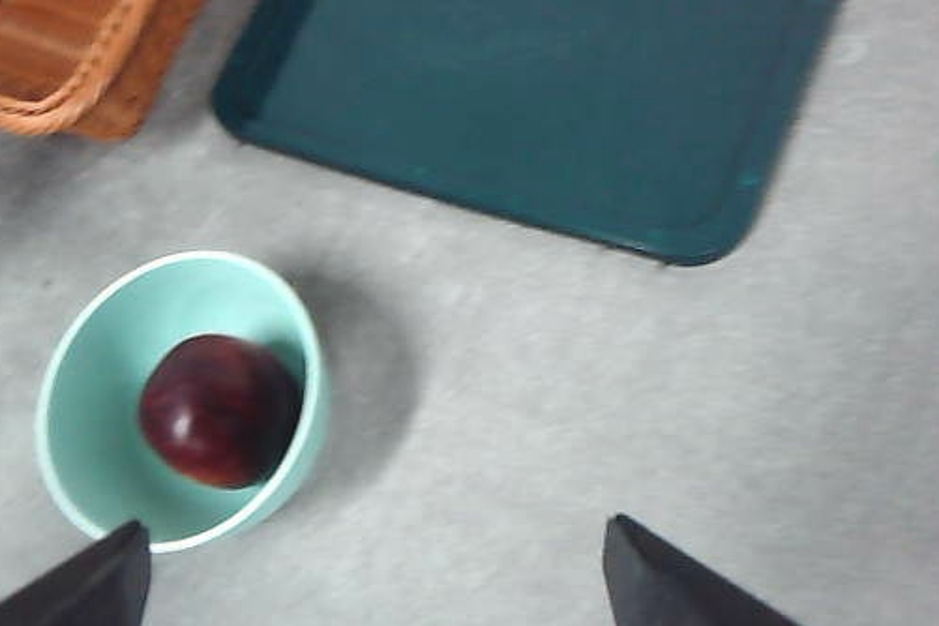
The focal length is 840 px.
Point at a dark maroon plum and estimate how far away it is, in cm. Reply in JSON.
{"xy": [218, 411], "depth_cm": 31.0}
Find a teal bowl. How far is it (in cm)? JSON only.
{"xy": [105, 476], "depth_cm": 32.6}
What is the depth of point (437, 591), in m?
0.324
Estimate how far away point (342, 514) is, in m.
0.347
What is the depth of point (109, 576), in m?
0.105
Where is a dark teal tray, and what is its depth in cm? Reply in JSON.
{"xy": [576, 68], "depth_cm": 37.8}
